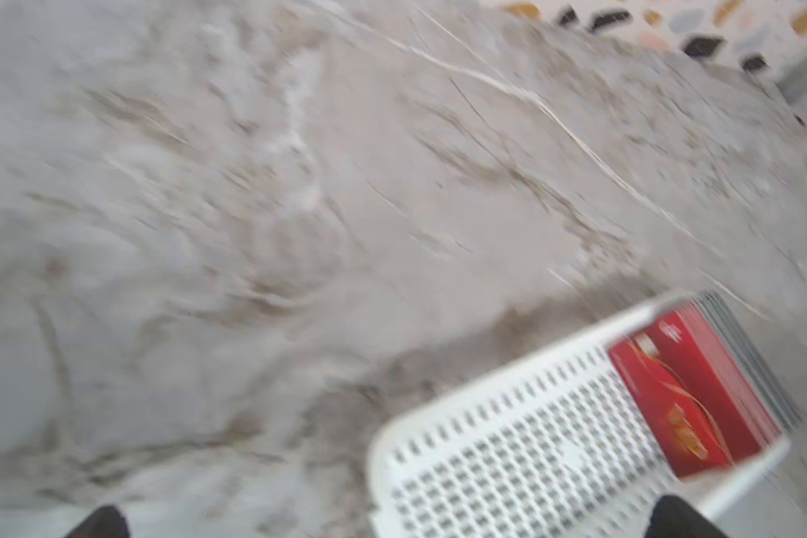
If the hand keeps moving straight where it points, how far until the fingertips are level with the white perforated basket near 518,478, in centimetres? -> 14
Is the white perforated basket rightward of where the gripper currently is? -> Yes.
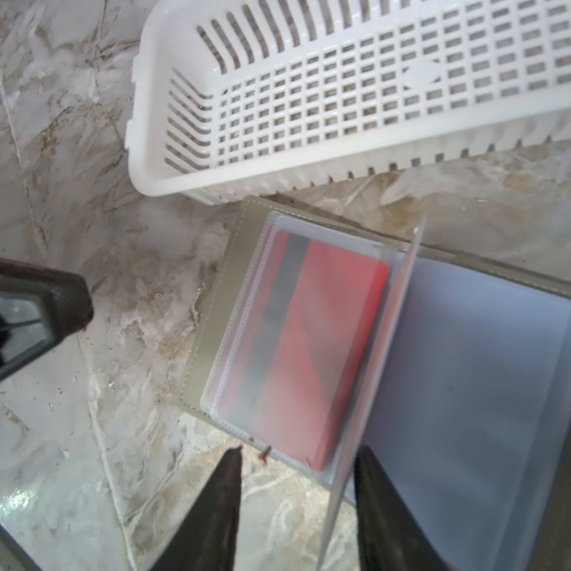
If the hand keeps moving straight where it points, how far until the fingertips are level with the red VIP credit card near 290,381, in centimetres? -> 5
Is the grey card holder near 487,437 rightward of where the gripper currently is? -> Yes.
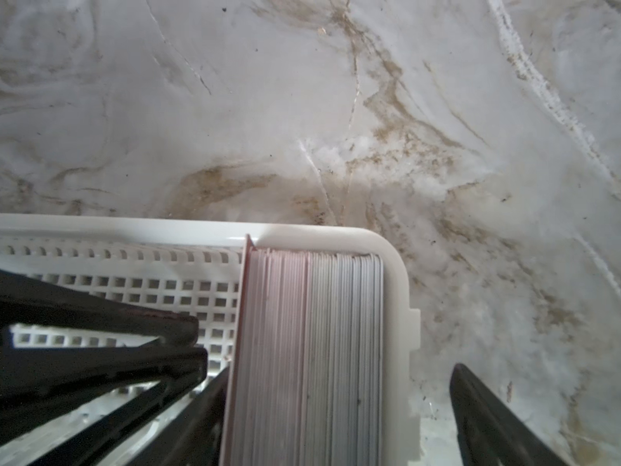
If the hand keeps moving straight where it points, how far until the fingertips are level with the white perforated basket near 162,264, in centimetres? -> 6
Is the white perforated basket rightward of where the gripper currently is? -> No.
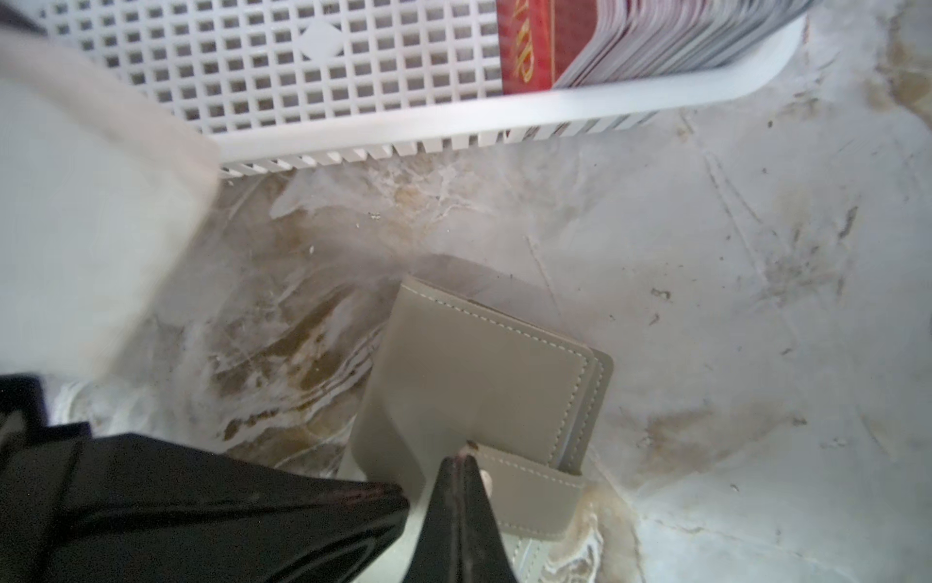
If the hand keeps moving straight where it points, how far until the fingertips are level with the grey card holder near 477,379, in centimetres? -> 2
Is the white perforated basket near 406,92 rightward of where the gripper currently is? -> No.
